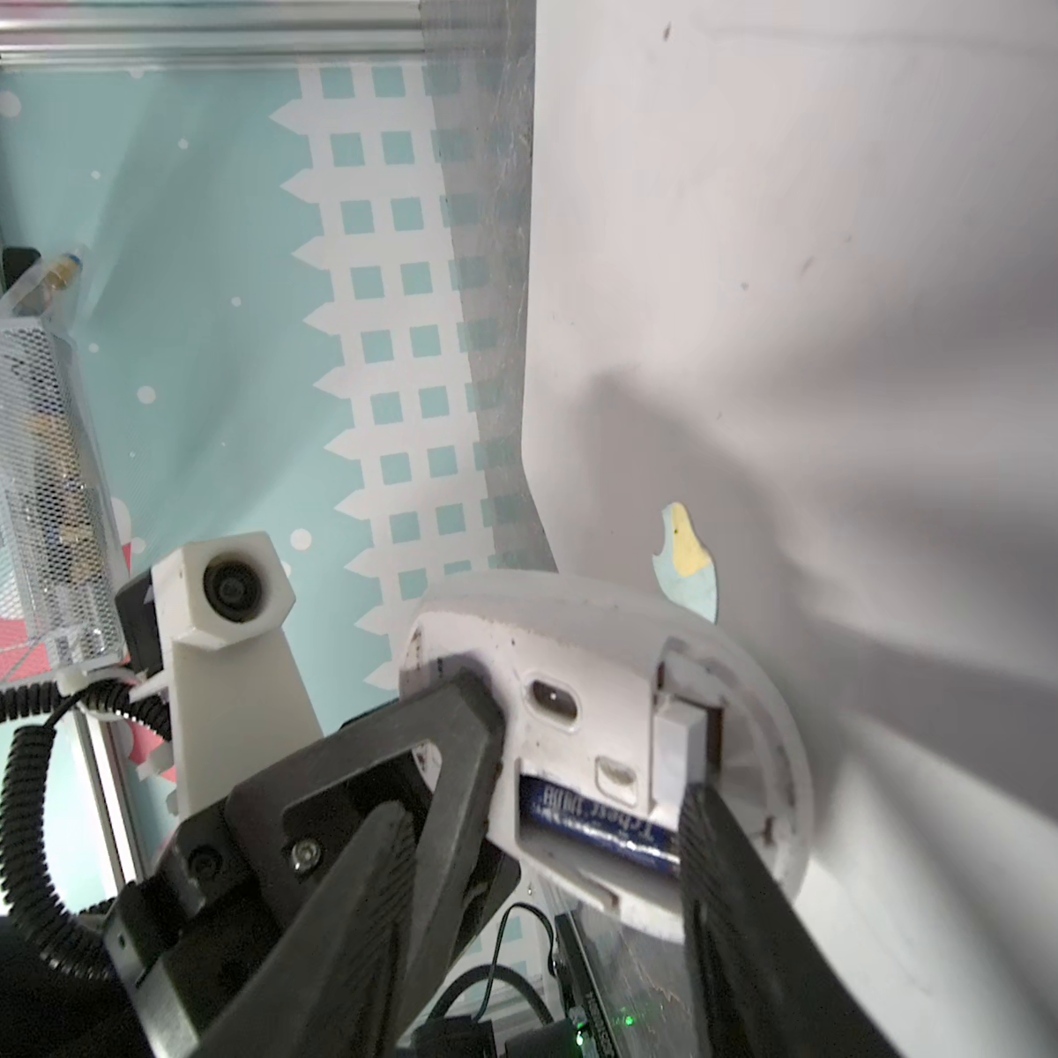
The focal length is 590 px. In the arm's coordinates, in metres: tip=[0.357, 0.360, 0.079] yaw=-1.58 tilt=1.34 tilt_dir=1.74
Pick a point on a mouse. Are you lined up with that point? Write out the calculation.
Mouse: pixel (580, 659)
Spot straight below the gripper: (767, 793)
Gap right in the picture ≈ -0.027 m
Gap up in the picture ≈ 0.009 m
Picture right, in the arm's axes = (cos(yaw), sin(yaw)) = (cos(-1.58), sin(-1.58)) = (-0.009, -1.000)
Picture up, in the arm's axes = (-sin(yaw), cos(yaw)) = (1.000, -0.009)
Move = gap right · picture right + gap up · picture up = -0.027 · (-0.009, -1.000) + 0.009 · (1.000, -0.009) = (0.009, 0.027) m
Target = tip + move = (0.357, 0.360) + (0.009, 0.027) = (0.366, 0.387) m
Distance to move = √(0.009² + 0.027²) = 0.028 m
Lined up (within 0.02 m)? 0.028 ≥ 0.02, so no
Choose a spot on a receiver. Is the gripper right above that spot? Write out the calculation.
Receiver: pixel (681, 747)
Spot straight below the gripper: (767, 793)
Gap right in the picture ≈ -0.007 m
Gap up in the picture ≈ 0.007 m
Picture right, in the arm's axes = (cos(yaw), sin(yaw)) = (cos(-1.58), sin(-1.58)) = (-0.009, -1.000)
Picture up, in the arm's axes = (-sin(yaw), cos(yaw)) = (1.000, -0.009)
Move = gap right · picture right + gap up · picture up = -0.007 · (-0.009, -1.000) + 0.007 · (1.000, -0.009) = (0.007, 0.007) m
Target = tip + move = (0.357, 0.360) + (0.007, 0.007) = (0.364, 0.367) m
Distance to move = √(0.007² + 0.007²) = 0.010 m
Lined up (within 0.02 m)? 0.010 < 0.02, so yes
